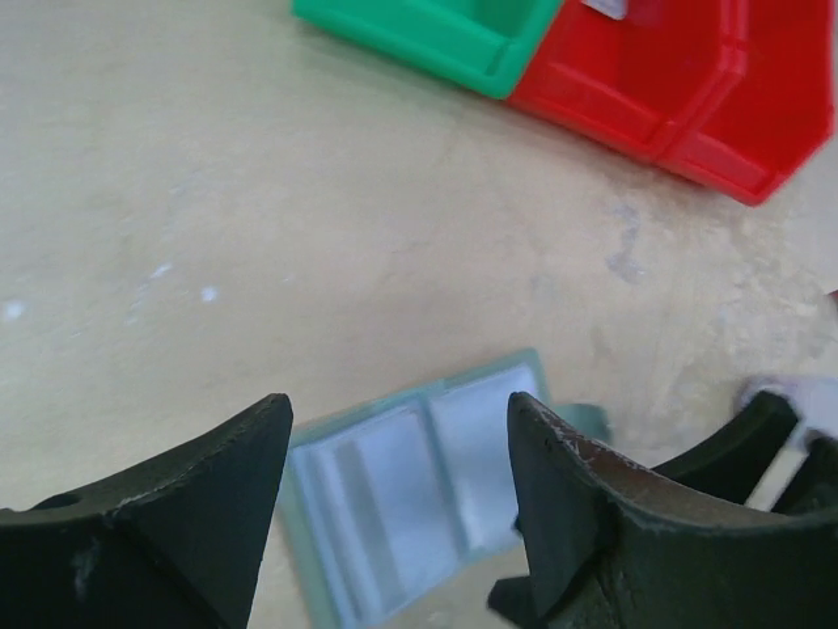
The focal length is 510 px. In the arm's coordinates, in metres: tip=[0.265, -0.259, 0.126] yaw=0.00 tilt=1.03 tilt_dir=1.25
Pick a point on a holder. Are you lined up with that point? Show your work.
Holder: at (400, 409)
Where the gripper would land, going straight down: (300, 394)
Offset right in the picture ≈ 0.051 m
Offset up in the picture ≈ -0.008 m
Picture right, in the arm's axes = (cos(yaw), sin(yaw)) = (cos(0.00), sin(0.00)) = (1.000, 0.000)
Picture up, in the arm's axes = (-sin(yaw), cos(yaw)) = (0.000, 1.000)
Move = offset right × picture right + offset up × picture up = 0.051 × (1.000, 0.000) + (-0.008) × (0.000, 1.000) = (0.051, -0.008) m
New position = tip + move = (0.265, -0.259) + (0.051, -0.008) = (0.316, -0.267) m
Distance to move = √(0.051² + (-0.008)²) = 0.052 m
Lined up (within 0.02 m)? 0.052 ≥ 0.02, so no
